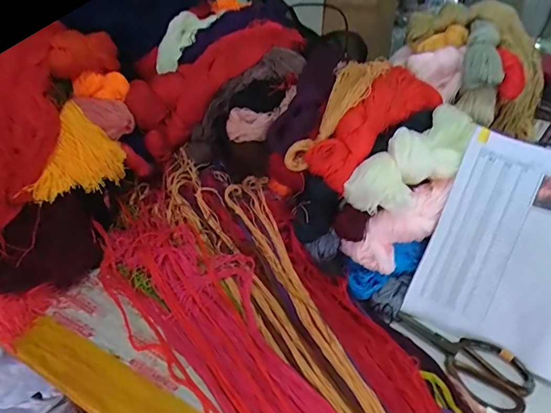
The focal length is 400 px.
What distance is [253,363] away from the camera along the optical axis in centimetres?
51.4

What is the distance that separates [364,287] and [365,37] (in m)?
2.118

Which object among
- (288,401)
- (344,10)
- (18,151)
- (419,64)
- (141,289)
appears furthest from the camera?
(344,10)

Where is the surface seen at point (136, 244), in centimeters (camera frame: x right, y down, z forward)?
(-23.3, 6.4, 67.6)

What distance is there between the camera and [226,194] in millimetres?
678

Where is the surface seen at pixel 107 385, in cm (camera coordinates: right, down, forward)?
(-21.8, 23.2, 52.0)

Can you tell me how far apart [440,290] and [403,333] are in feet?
0.284

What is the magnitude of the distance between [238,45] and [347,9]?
162.5 cm

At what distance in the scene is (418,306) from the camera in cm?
60.3

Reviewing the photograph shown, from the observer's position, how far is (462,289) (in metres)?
0.591

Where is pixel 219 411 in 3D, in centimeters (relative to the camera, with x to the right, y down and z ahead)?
(-6.8, 25.1, 49.0)

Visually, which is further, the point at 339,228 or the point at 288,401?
the point at 339,228

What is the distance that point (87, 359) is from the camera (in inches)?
21.46

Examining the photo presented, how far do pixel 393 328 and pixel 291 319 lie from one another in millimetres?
158

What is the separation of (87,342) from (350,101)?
527 mm

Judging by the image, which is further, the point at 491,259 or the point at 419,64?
the point at 419,64

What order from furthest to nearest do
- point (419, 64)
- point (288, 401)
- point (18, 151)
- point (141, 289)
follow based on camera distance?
point (419, 64) → point (141, 289) → point (18, 151) → point (288, 401)

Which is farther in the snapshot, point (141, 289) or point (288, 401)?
point (141, 289)

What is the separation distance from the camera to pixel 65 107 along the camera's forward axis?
615 millimetres

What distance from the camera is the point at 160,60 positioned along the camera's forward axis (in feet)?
2.657

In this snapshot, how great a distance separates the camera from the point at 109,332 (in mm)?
580

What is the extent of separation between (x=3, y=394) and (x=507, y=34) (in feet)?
4.439

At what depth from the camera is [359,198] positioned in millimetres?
572
